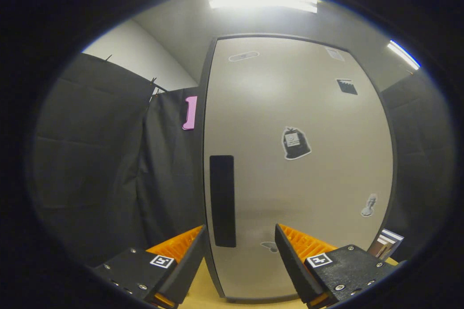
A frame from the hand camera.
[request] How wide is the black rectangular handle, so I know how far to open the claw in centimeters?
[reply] ~3 cm.
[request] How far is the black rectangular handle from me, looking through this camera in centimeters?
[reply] ~18 cm.
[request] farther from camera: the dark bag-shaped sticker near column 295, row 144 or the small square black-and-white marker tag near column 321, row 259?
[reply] The dark bag-shaped sticker.
